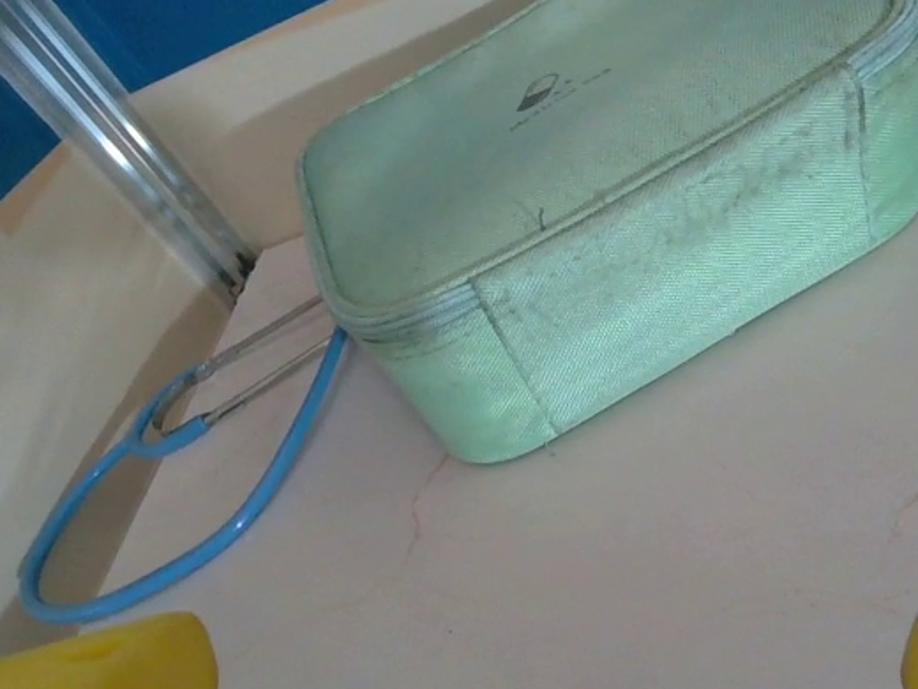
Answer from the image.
The left-right offset of the mint-green rounded fabric pouch at (615,196) with respect to the end effector is 0.022 m right.
Looking down the gripper's axis, the fingertips are behind the mint-green rounded fabric pouch at (615,196) by 0.182 m.
In gripper coordinates, the vertical delta from the gripper's pointing axis to the mint-green rounded fabric pouch at (615,196) is 0.027 m up.
